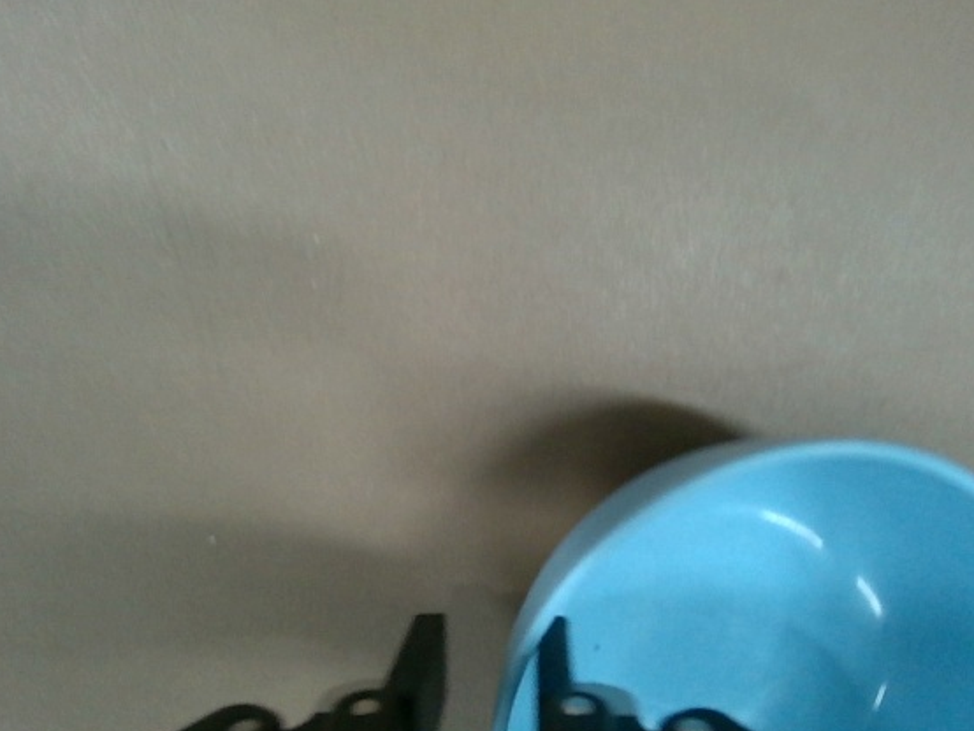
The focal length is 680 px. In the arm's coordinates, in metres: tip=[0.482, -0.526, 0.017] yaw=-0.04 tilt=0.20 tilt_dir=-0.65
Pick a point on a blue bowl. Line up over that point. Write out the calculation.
Blue bowl: at (843, 612)
Going straight down, the gripper lands at: (488, 683)
Gap right in the picture ≈ 0.100 m
Gap up in the picture ≈ 0.005 m
Picture right, in the arm's axes = (cos(yaw), sin(yaw)) = (cos(-0.04), sin(-0.04)) = (0.999, -0.040)
Picture up, in the arm's axes = (-sin(yaw), cos(yaw)) = (0.040, 0.999)
Move = gap right * picture right + gap up * picture up = 0.100 * (0.999, -0.040) + 0.005 * (0.040, 0.999) = (0.100, 0.001) m
Target = tip + move = (0.482, -0.526) + (0.100, 0.001) = (0.582, -0.525) m
Distance to move = sqrt(0.100^2 + 0.001^2) = 0.100 m
Lined up to begin with (within 0.02 m)? 0.100 >= 0.02, so no
